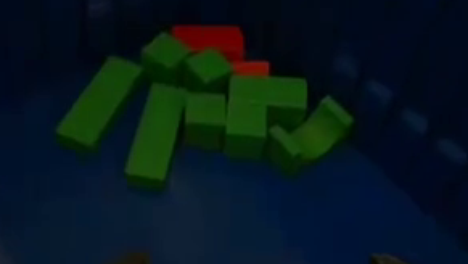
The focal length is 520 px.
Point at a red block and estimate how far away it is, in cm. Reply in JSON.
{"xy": [201, 37], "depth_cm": 44.3}
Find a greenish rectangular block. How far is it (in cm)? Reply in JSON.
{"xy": [206, 103], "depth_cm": 39.1}
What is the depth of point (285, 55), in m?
0.429
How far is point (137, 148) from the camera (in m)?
0.377
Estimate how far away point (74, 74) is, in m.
0.424
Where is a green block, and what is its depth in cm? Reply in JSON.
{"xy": [87, 119], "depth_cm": 38.5}
